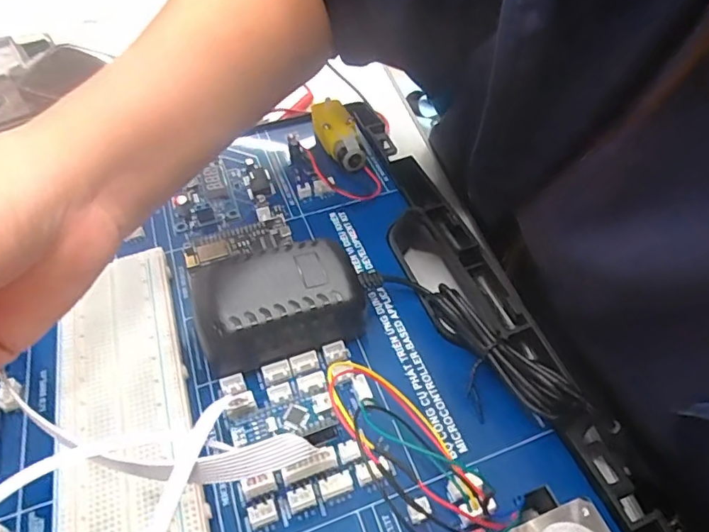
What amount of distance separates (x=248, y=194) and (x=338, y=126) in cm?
7.5

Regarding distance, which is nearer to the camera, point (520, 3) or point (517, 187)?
point (520, 3)

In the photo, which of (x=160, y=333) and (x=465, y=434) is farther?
(x=160, y=333)

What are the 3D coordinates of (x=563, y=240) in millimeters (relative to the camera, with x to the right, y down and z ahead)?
(103, -13, 264)

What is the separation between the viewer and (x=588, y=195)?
0.790ft

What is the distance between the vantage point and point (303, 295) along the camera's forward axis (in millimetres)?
251

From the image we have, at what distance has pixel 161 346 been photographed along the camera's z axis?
0.867 feet

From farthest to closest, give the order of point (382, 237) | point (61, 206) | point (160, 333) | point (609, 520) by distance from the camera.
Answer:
point (382, 237), point (160, 333), point (609, 520), point (61, 206)

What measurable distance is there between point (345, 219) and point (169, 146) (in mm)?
124

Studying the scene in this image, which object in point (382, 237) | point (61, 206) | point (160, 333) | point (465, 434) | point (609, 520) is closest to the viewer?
point (61, 206)

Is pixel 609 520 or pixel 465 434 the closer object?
pixel 609 520

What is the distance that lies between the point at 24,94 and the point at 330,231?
0.282m

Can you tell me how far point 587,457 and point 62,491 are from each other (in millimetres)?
215

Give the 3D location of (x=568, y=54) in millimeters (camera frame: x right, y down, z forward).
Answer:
(84, -83, 207)

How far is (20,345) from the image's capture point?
0.697 feet

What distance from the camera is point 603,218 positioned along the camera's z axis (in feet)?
0.782

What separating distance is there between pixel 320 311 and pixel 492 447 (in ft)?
0.316

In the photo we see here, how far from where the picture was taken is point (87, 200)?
7.88 inches

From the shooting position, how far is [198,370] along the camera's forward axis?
268 mm

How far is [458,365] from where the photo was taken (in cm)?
26.2

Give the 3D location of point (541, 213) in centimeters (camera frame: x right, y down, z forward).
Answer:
(9.5, -2.7, 27.1)

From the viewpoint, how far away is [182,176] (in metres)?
0.247

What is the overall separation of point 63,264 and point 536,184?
20.9cm
